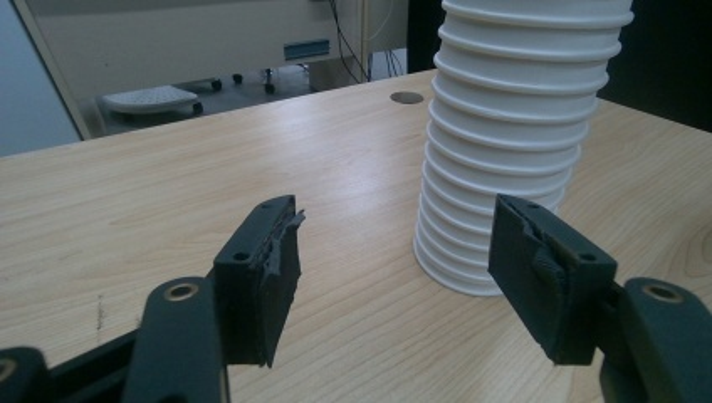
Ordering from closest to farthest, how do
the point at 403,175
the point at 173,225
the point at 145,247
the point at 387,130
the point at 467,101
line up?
the point at 467,101
the point at 145,247
the point at 173,225
the point at 403,175
the point at 387,130

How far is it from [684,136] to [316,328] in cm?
50.1

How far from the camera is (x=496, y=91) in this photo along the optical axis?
0.560 feet

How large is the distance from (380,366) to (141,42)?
1.465 m

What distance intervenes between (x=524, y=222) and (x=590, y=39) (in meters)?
0.119

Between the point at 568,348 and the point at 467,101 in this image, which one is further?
the point at 467,101

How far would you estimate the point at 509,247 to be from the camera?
92 millimetres

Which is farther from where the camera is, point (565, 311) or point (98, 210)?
point (98, 210)

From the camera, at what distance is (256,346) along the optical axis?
73mm

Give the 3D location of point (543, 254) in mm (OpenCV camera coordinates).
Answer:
(40, 11, 78)

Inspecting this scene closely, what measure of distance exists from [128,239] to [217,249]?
7.5 cm

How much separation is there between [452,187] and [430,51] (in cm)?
147.3

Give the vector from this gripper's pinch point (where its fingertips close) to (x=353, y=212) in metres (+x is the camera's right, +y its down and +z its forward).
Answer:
(-0.012, 0.002, 0.203)

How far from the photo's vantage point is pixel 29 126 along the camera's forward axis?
1.206m

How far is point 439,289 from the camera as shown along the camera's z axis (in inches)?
9.84

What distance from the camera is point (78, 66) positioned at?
121.7 cm

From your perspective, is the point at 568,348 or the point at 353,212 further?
the point at 353,212

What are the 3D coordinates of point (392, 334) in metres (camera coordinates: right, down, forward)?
(0.022, 0.081, 0.221)

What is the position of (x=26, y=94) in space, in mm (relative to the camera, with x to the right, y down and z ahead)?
(-1060, -343, 1160)

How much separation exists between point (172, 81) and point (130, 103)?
1.756 ft

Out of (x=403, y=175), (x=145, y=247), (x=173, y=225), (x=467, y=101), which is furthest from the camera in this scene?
(x=403, y=175)

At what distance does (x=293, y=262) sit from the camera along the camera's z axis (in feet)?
0.300

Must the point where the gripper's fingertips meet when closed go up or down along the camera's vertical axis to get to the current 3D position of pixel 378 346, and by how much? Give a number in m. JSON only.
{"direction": "down", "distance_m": 0.078}

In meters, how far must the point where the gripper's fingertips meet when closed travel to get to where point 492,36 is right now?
0.106

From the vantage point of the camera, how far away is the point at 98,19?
117.3 cm

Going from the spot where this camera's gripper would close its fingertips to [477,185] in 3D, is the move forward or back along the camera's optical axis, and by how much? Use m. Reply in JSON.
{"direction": "forward", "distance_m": 0.085}

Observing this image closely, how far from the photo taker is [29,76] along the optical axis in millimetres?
1143
